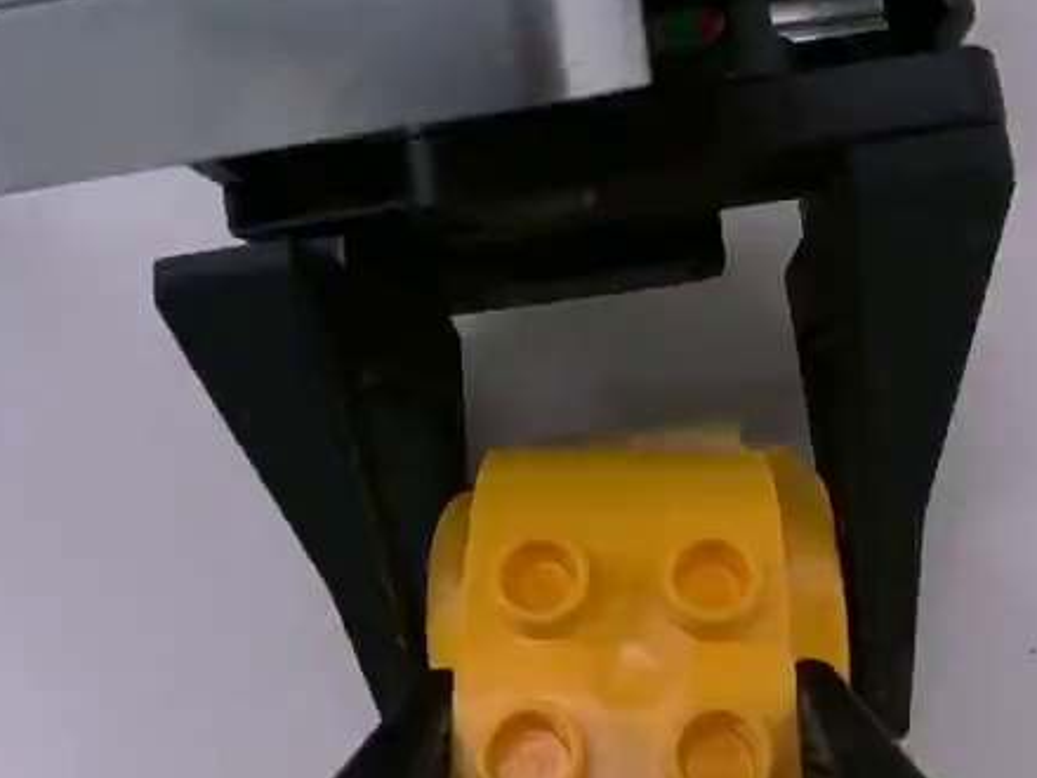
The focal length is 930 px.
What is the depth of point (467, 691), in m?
0.084
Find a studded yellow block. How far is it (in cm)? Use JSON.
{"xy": [630, 600], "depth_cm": 8.9}
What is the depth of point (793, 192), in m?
0.107
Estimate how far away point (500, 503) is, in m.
0.097
